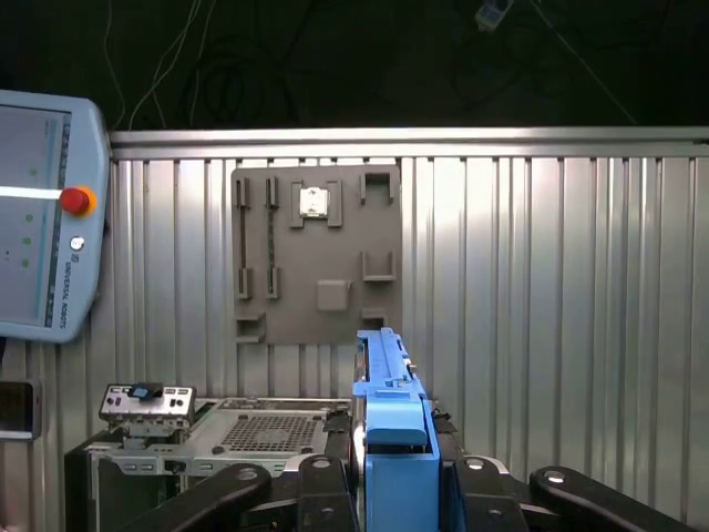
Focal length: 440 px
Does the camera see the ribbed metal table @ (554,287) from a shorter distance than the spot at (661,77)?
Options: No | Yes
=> Yes
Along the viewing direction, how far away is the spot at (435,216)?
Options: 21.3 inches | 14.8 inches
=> 21.3 inches
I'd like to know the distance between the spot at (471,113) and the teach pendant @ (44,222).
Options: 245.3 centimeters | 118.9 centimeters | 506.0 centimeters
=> 118.9 centimeters
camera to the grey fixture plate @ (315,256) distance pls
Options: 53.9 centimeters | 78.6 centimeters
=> 53.9 centimeters
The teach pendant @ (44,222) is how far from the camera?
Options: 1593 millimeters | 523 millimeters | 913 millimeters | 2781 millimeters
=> 523 millimeters
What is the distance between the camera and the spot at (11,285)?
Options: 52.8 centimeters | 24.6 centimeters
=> 52.8 centimeters
